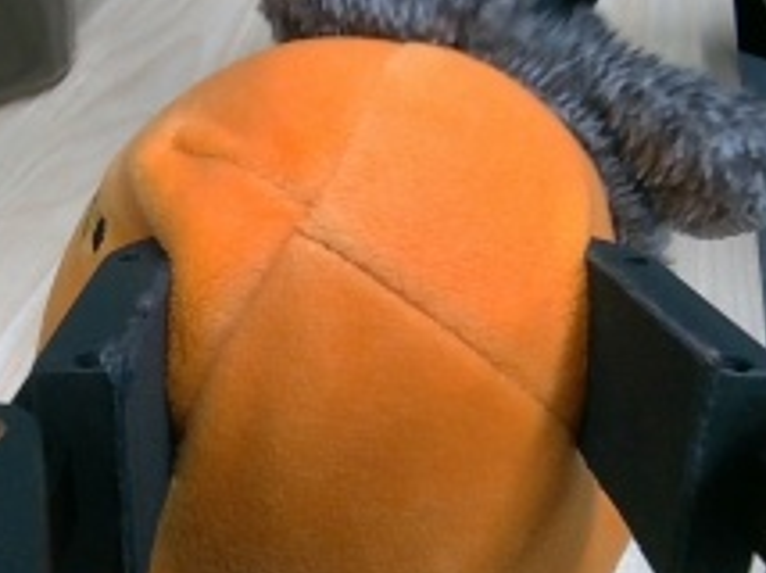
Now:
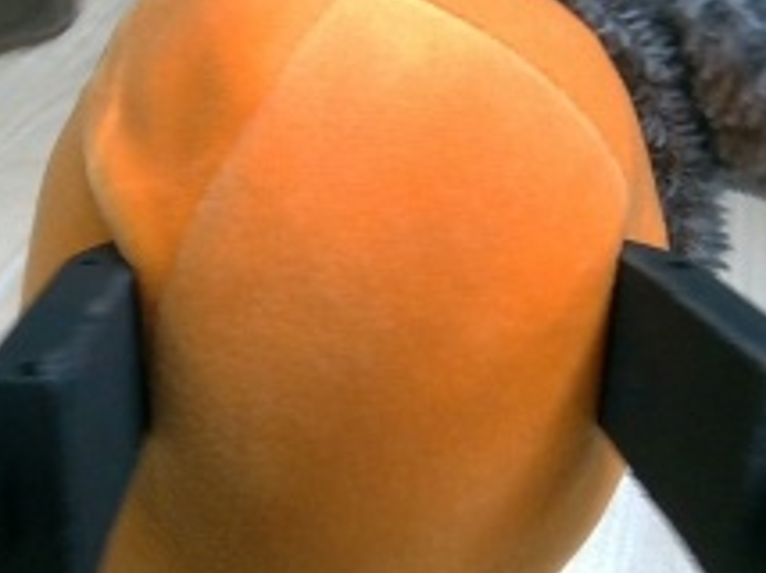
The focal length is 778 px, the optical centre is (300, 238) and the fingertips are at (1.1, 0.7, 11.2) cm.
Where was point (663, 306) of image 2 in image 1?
[619, 301]
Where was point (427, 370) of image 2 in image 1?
[426, 365]
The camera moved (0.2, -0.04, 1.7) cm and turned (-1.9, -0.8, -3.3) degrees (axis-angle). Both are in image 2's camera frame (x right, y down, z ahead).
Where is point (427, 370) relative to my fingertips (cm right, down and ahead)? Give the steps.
Match in image 1: (426, 365)
Lens distortion: small
Without the rotation = (426, 365) rotated by (1.9, 0.8, 3.3) degrees = (430, 346)
Disparity in y = 346 - 370 = -24 px
Pixels from centre = 346 - 238 = 108 px
Depth = (focal length * move down - pixels from centre * move ahead) / disparity = (778 * (-0.04) - 108 * 1.7) / (-24) = (-31.12 - 183.6) / (-24) = -214.72 / (-24) = 8.9 cm
Right of the camera = (x - centre x) * depth / focal length = (427 - 300) * 8.9 / 778 = 1.5 cm
Down from the camera = (y - centre y) * depth / focal length = (370 - 238) * 8.9 / 778 = 1.5 cm
Offset = (right, down, depth) - fingertips = (1.5, 1.5, 8.9) - (1.1, 0.7, 11.2) = (0.4, 0.8, -2.3) cm
Between the fingers? yes
